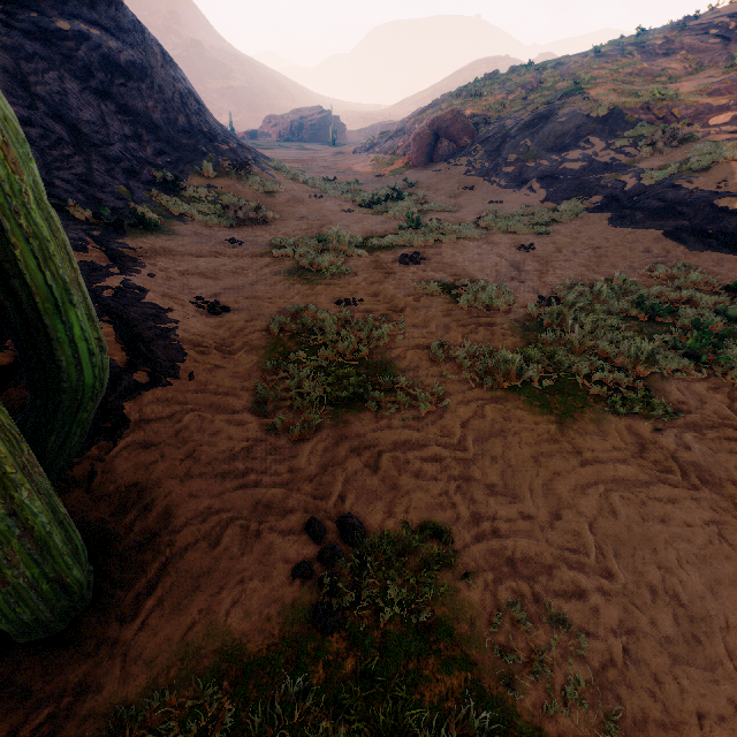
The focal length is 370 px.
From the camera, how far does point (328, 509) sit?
2971mm

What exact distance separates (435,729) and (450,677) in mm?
309

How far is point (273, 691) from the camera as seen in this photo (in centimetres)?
187

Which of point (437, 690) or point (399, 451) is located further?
point (399, 451)

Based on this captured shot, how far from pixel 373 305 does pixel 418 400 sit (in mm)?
2603

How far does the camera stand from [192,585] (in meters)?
2.42

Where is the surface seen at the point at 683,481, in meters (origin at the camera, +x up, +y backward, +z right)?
(-1.02, -3.30, 2.82)

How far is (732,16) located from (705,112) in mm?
15745

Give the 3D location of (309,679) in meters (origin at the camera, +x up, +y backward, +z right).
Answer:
(-1.72, -2.03, -0.33)

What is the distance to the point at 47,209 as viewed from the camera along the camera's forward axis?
1.79 m

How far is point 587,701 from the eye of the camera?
196 cm

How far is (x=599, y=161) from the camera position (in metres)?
13.5

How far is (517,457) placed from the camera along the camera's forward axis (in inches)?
136

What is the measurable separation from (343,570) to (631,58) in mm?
32035

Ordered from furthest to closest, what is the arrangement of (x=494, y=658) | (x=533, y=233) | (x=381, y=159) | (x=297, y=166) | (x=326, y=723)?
(x=297, y=166) > (x=381, y=159) > (x=533, y=233) > (x=494, y=658) > (x=326, y=723)

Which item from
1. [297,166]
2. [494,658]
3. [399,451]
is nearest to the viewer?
[494,658]

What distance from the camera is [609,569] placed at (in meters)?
2.61

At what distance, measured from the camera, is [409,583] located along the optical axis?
8.20 ft

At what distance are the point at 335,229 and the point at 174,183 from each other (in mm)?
5412

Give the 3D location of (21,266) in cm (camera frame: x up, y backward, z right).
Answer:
(47, -171, -161)

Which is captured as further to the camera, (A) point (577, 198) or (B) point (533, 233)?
(A) point (577, 198)

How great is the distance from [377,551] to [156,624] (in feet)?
4.64

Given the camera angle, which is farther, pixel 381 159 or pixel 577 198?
pixel 381 159
